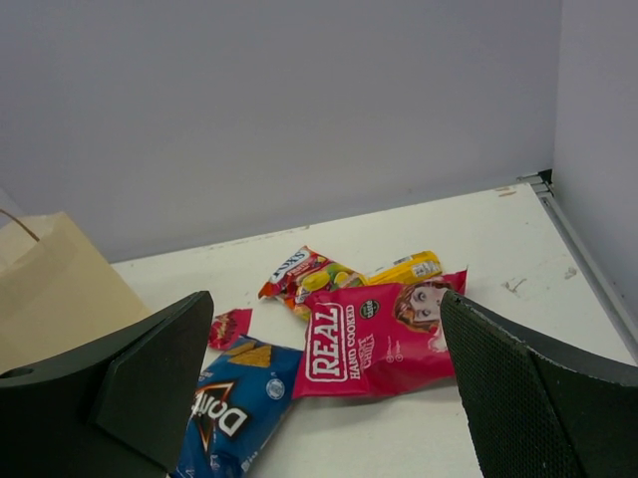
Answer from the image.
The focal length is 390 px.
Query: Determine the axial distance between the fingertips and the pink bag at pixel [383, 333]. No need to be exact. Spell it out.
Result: One hundred fifty millimetres
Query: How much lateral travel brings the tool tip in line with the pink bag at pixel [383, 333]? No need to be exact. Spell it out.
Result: Right: seventy-two millimetres
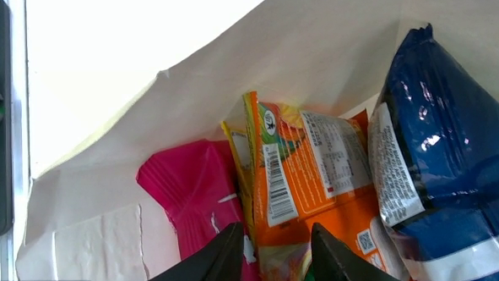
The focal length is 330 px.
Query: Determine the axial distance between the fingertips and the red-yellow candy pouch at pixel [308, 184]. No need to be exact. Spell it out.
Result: Thirty millimetres
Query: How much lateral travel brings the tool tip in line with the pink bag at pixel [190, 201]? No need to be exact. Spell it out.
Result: Left: forty-two millimetres
